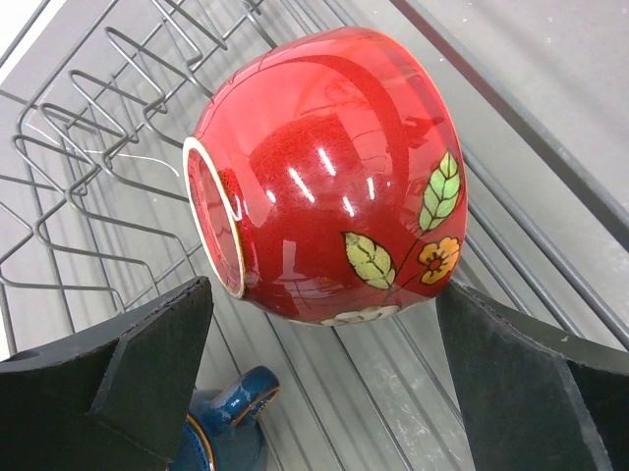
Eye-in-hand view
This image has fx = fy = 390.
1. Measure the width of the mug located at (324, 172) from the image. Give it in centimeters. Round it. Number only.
8
